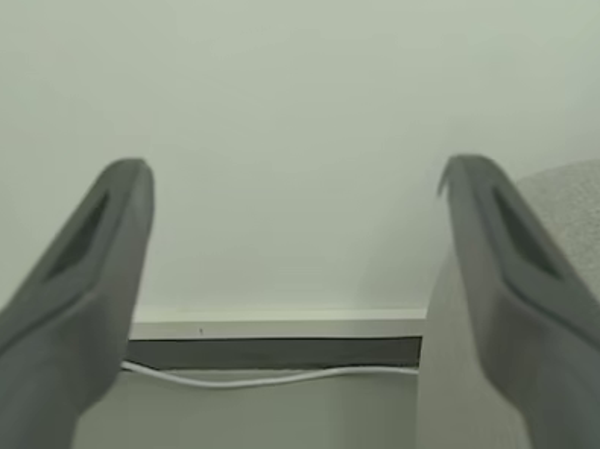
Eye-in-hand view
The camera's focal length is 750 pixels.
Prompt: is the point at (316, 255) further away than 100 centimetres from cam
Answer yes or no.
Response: No.

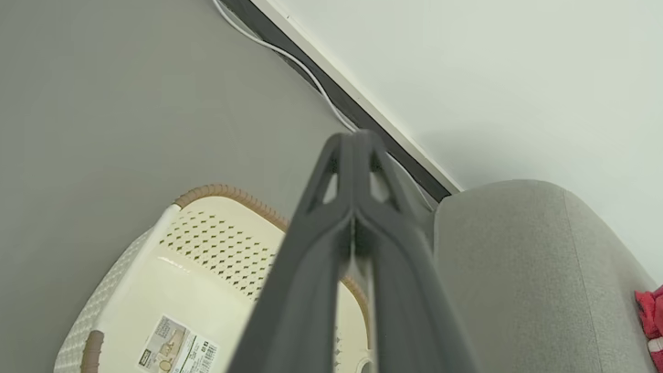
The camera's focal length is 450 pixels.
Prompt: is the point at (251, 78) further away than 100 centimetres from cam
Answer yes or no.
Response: No.

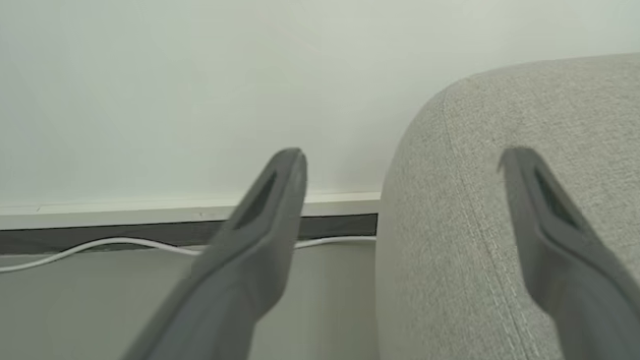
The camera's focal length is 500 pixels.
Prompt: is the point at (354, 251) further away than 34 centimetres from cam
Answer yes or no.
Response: Yes.

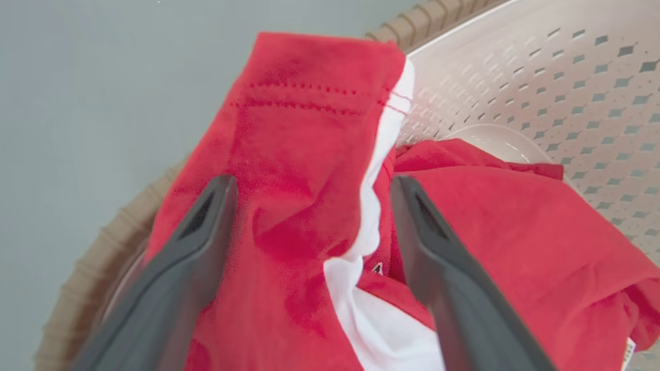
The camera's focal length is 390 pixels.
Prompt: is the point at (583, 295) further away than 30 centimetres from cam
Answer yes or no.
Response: No.

